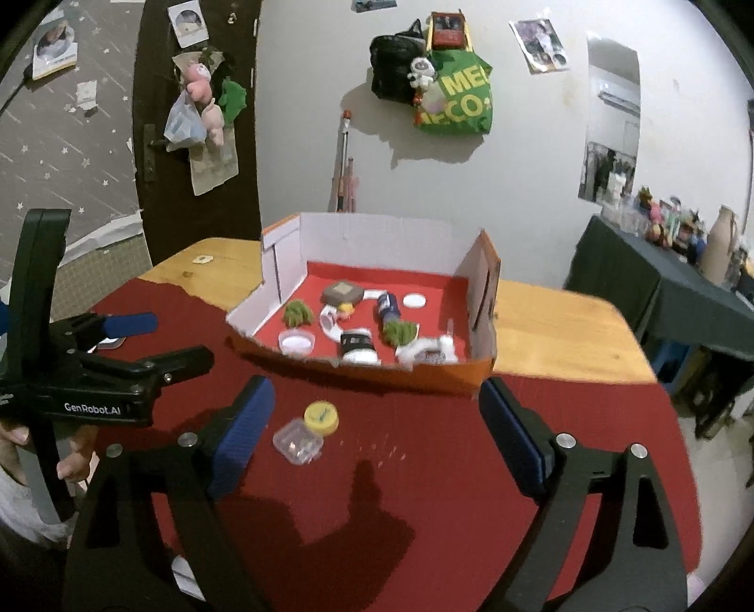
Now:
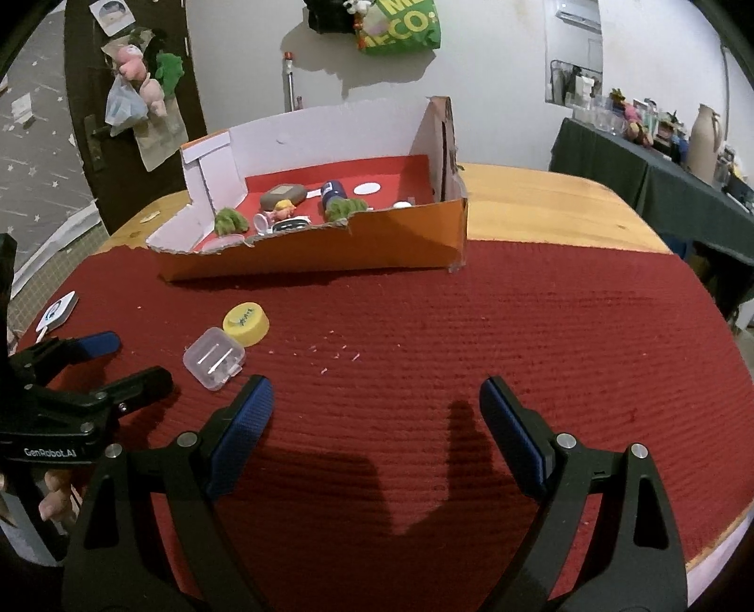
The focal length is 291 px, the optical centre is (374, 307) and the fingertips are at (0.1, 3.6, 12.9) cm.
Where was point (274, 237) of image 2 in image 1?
[353, 366]
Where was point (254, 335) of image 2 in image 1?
[329, 430]
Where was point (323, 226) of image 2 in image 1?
[391, 367]
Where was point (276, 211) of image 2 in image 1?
[339, 311]
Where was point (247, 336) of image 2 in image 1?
[324, 430]
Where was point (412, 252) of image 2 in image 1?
[450, 386]
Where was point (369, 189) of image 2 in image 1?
[416, 302]
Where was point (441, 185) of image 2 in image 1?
[476, 314]
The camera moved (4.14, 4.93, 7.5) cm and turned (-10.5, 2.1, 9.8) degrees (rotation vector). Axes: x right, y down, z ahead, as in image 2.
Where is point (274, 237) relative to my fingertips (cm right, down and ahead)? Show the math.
Match in image 1: (353, 366)
Lens distortion: small
Without the rotation = (353, 366) rotated by (10.5, -2.1, -9.8) degrees = (348, 316)
Shift in y = 316 - 237 = 79 px
Pixels from centre = 316 - 307 = 9 px
Depth = (focal length · move down - pixels from centre · move ahead) / shift = (291 · 4.93 - 9 · 7.5) / 79 = (1434.63 - 67.5) / 79 = 1367.13 / 79 = 17.3 cm
Right of the camera ≈ -6.3 cm
Down from the camera ≈ -4.4 cm
Offset = (right, down, depth) - fingertips = (-6.3, -4.4, 17.3) - (0.1, 3.6, 12.9) = (-6.4, -8.0, 4.4) cm
Would the fingertips close on that exact spot? no
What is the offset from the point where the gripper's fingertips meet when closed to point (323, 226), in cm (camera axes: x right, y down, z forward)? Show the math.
Match in image 1: (391, 367)
Lens distortion: small
Without the rotation = (391, 367) rotated by (10.5, -2.1, -9.8) degrees = (385, 310)
Shift in y = 310 - 226 = 84 px
Pixels from centre = 310 - 307 = 3 px
Depth = (focal length · move down - pixels from centre · move ahead) / shift = (291 · 4.93 - 3 · 7.5) / 84 = (1434.63 - 22.5) / 84 = 1412.13 / 84 = 16.8 cm
Right of the camera = (x - centre x) · depth / focal length = (323 - 374) · 16.8 / 291 = -2.9 cm
Down from the camera = (y - centre y) · depth / focal length = (226 - 307) · 16.8 / 291 = -4.7 cm
Offset = (right, down, depth) - fingertips = (-2.9, -4.7, 16.8) - (0.1, 3.6, 12.9) = (-3.0, -8.3, 3.9) cm
Would the fingertips close on that exact spot? no
